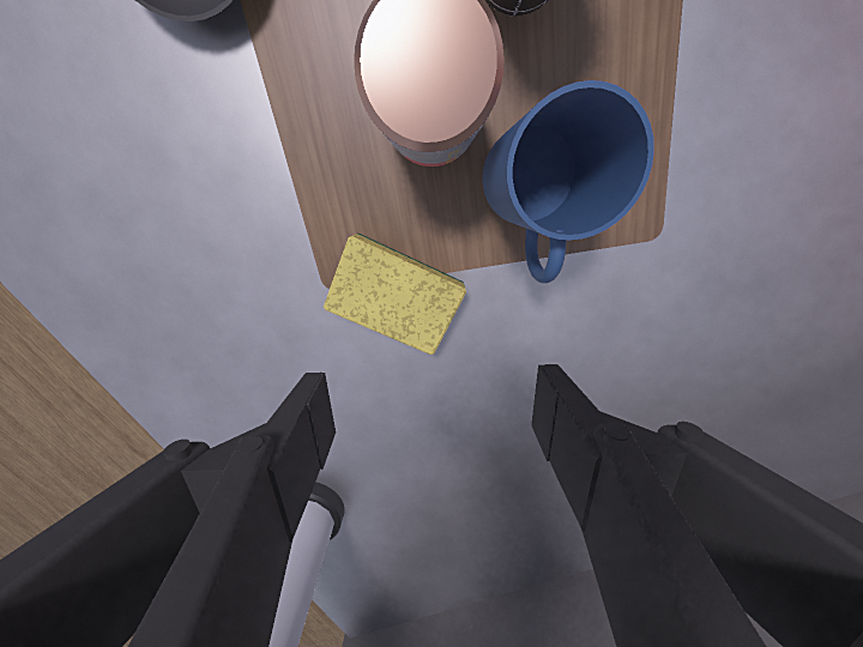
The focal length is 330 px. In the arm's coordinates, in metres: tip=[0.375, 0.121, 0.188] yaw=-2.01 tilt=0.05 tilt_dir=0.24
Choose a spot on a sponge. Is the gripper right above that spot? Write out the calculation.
Sponge: pixel (393, 294)
Going straight down, the gripper lands at: (435, 264)
Error right in the image ≈ -0.037 m
Error up in the image ≈ -0.018 m
Image right, in the arm's axes = (cos(yaw), sin(yaw)) = (cos(-2.01), sin(-2.01)) = (-0.425, -0.905)
Image up, in the arm's axes = (-sin(yaw), cos(yaw)) = (0.905, -0.425)
Move = error right × image right + error up × image up = -0.037 × (-0.425, -0.905) + (-0.018) × (0.905, -0.425) = (-0.001, 0.041) m
Target = tip + move = (0.375, 0.121) + (-0.001, 0.041) = (0.374, 0.162) m
Length of the move = √((-0.001)² + 0.041²) = 0.041 m
Lined up (within 0.02 m)? 0.041 ≥ 0.02, so no
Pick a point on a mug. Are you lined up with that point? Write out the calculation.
Mug: pixel (569, 168)
Going straight down, the gripper lands at: (435, 264)
Error right in the image ≈ 0.112 m
Error up in the image ≈ 0.078 m
Image right, in the arm's axes = (cos(yaw), sin(yaw)) = (cos(-2.01), sin(-2.01)) = (-0.425, -0.905)
Image up, in the arm's axes = (-sin(yaw), cos(yaw)) = (0.905, -0.425)
Move = error right × image right + error up × image up = 0.112 × (-0.425, -0.905) + 0.078 × (0.905, -0.425) = (0.023, -0.135) m
Target = tip + move = (0.375, 0.121) + (0.023, -0.135) = (0.398, -0.014) m
Length of the move = √(0.023² + (-0.135)²) = 0.137 m
Lined up (within 0.02 m)? 0.137 ≥ 0.02, so no
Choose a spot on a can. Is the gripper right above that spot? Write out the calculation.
Can: pixel (429, 73)
Going straight down, the gripper lands at: (435, 264)
Error right in the image ≈ 0.000 m
Error up in the image ≈ 0.115 m
Image right, in the arm's axes = (cos(yaw), sin(yaw)) = (cos(-2.01), sin(-2.01)) = (-0.425, -0.905)
Image up, in the arm's axes = (-sin(yaw), cos(yaw)) = (0.905, -0.425)
Move = error right × image right + error up × image up = 0.000 × (-0.425, -0.905) + 0.115 × (0.905, -0.425) = (0.104, -0.049) m
Target = tip + move = (0.375, 0.121) + (0.104, -0.049) = (0.479, 0.072) m
Length of the move = √(0.104² + (-0.049)²) = 0.115 m
Lined up (within 0.02 m)? 0.115 ≥ 0.02, so no
